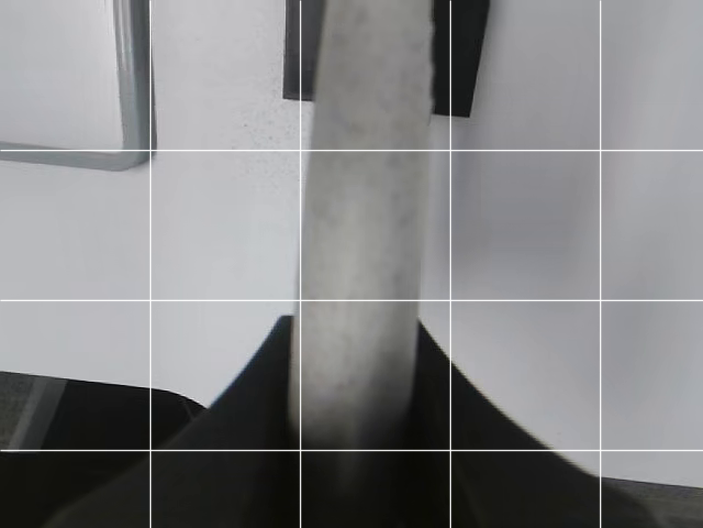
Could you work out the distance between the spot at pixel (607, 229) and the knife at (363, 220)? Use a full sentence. Measured point to point, the spot at pixel (607, 229) and the knife at (363, 220) are 19.7 cm apart.
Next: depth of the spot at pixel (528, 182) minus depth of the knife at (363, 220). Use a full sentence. Along the optical axis, the spot at pixel (528, 182) is offset behind the knife at (363, 220) by 15.3 cm.
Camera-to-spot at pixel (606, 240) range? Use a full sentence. The scene depth at the spot at pixel (606, 240) is 25.1 cm.
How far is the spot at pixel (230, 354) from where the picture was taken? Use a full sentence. The spot at pixel (230, 354) lies at roughly 28.5 cm from the camera.
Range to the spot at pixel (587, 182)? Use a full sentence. The z-distance from the camera to the spot at pixel (587, 182) is 24.0 cm.
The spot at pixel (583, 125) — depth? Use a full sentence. Along the camera's viewing axis, the spot at pixel (583, 125) is 23.0 cm out.
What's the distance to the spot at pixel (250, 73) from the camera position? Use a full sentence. The spot at pixel (250, 73) has a depth from the camera of 22.8 cm.
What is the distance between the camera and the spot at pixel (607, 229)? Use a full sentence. From the look of it, the spot at pixel (607, 229) is 24.9 cm from the camera.
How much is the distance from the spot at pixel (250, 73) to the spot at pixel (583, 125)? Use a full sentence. The spot at pixel (250, 73) and the spot at pixel (583, 125) are 14.3 cm apart.
